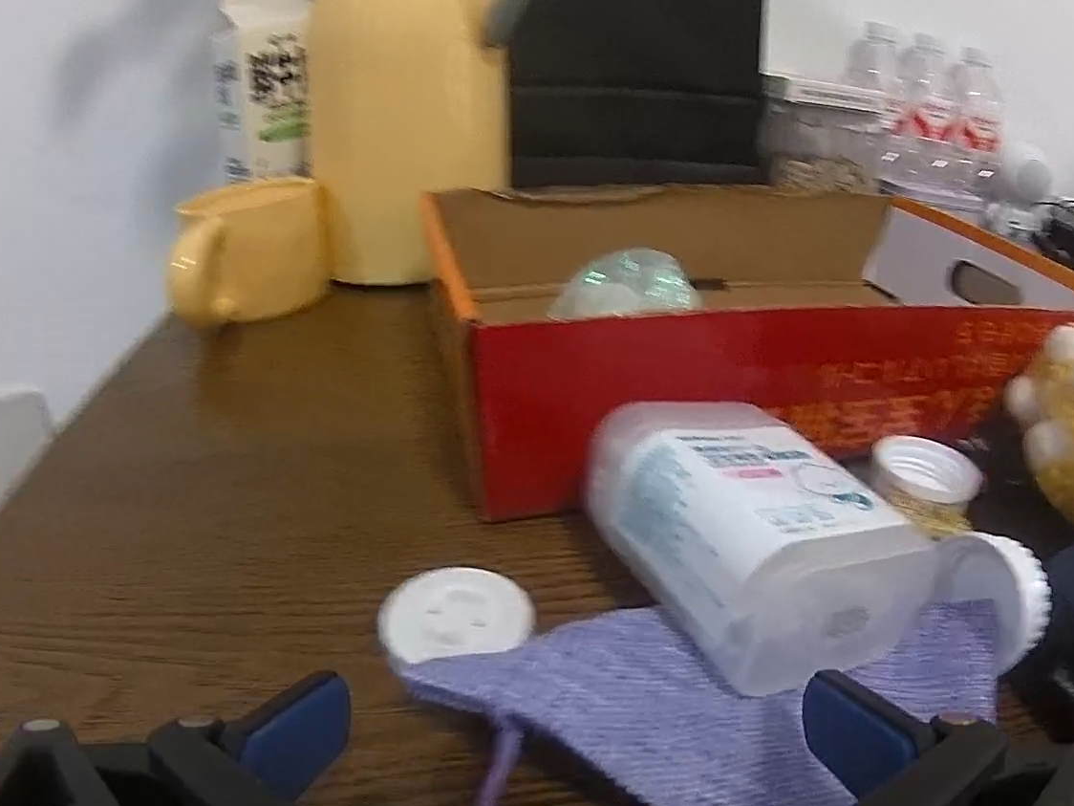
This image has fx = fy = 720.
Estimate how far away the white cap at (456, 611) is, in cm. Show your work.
Actual size ≈ 4.2 cm
Edges: (379, 622), (530, 602)
Size in pixels = √((530 - 379)² + (622 - 602)²) = 152 px
Depth = focal length · actual size / size in pixels = 720 · 4.2 / 152 = 19.9 cm
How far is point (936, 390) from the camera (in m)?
0.252
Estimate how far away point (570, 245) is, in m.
0.411
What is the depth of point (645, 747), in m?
0.146
